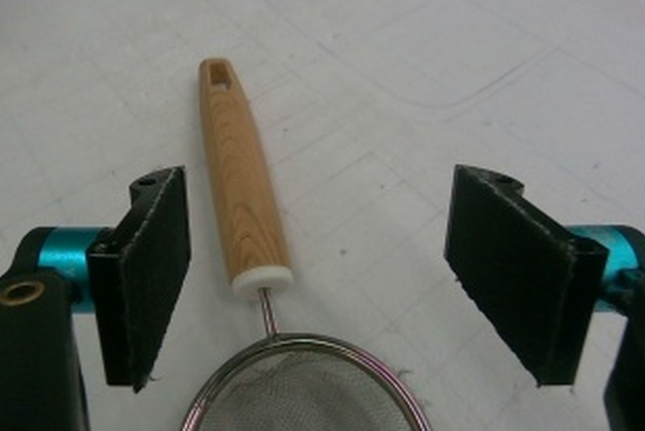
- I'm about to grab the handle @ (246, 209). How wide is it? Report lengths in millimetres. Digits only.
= 22
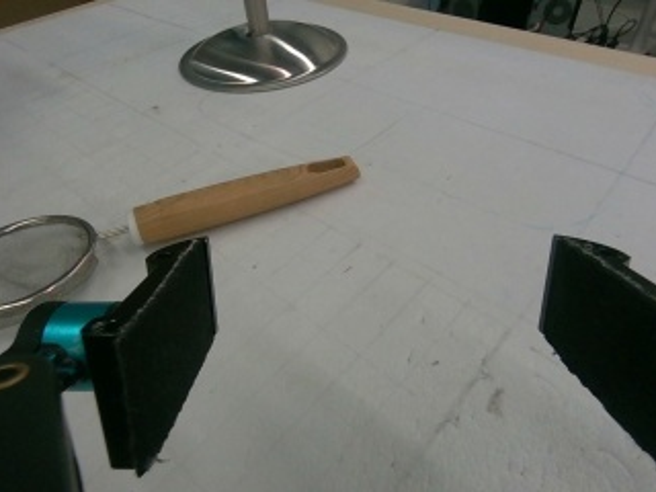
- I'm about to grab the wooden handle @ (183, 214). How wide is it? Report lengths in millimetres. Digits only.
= 20
